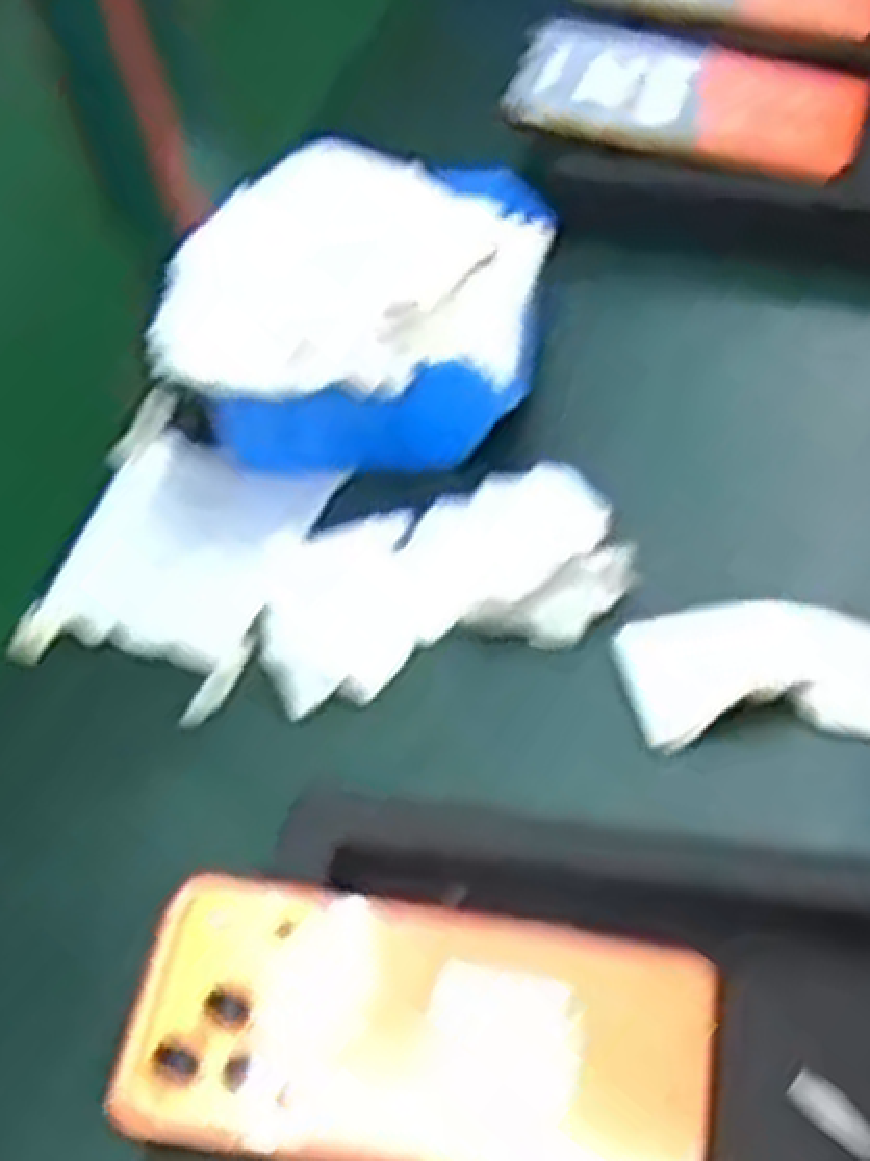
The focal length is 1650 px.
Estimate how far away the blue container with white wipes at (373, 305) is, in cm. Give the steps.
Edges: (151, 315), (537, 315)
Real span ~ 15.9 cm
Apparent span = 537 - 151 = 386 px
Depth = focal length * real span / apparent span = 1650 * 15.9 / 386 = 68.0 cm
